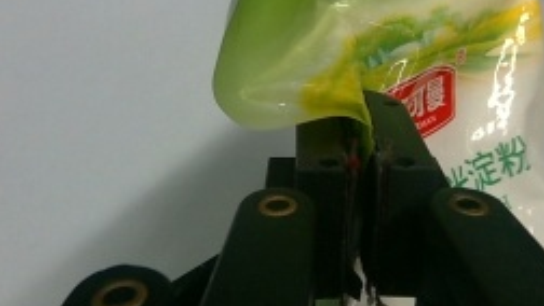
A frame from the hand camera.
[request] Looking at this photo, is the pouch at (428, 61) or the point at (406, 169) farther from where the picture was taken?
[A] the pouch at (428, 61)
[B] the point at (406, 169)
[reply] A
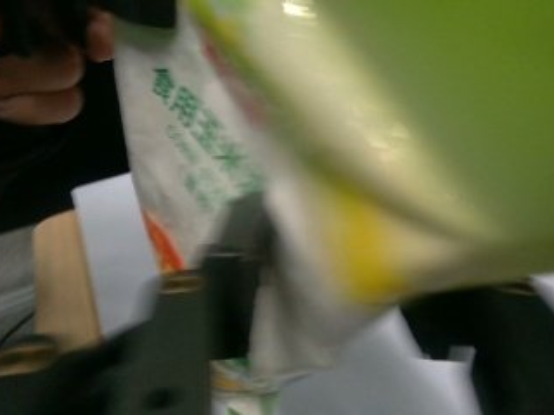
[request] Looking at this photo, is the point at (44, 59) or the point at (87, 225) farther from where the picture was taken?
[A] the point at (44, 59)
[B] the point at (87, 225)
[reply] B
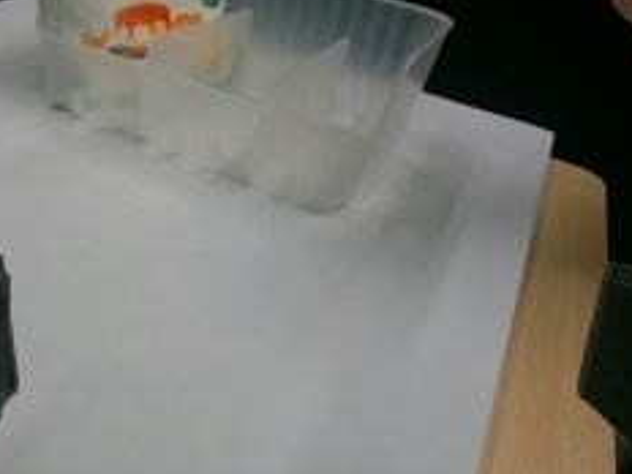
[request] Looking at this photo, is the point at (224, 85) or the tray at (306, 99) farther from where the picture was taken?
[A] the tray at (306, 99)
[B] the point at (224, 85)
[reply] B
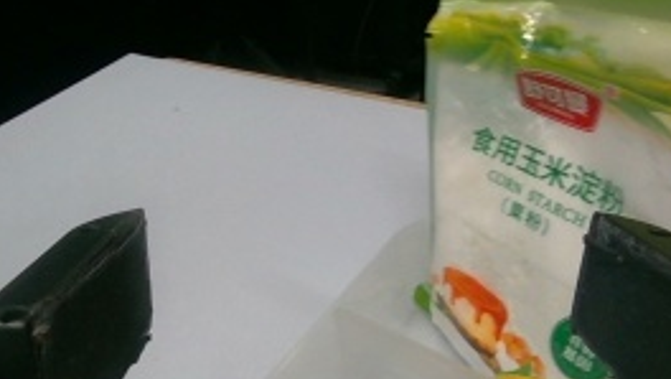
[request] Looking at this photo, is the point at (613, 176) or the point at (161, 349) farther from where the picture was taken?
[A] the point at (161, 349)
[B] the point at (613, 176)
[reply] A
